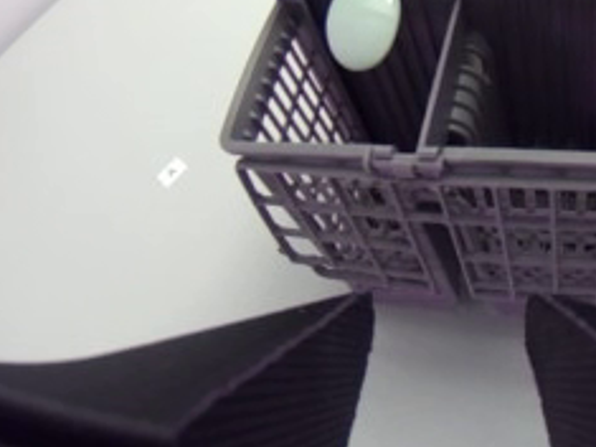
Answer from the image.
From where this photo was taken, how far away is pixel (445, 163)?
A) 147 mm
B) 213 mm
A)

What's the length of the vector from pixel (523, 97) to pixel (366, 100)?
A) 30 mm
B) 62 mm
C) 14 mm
B)

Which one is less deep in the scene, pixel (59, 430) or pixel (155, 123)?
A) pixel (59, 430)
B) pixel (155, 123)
A)

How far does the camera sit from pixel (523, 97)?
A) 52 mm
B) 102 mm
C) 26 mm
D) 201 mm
D)

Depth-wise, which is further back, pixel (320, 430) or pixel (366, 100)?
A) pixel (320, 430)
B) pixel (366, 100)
B)

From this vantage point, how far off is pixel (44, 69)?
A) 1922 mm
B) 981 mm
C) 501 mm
C)

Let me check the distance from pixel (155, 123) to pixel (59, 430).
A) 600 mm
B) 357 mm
B)

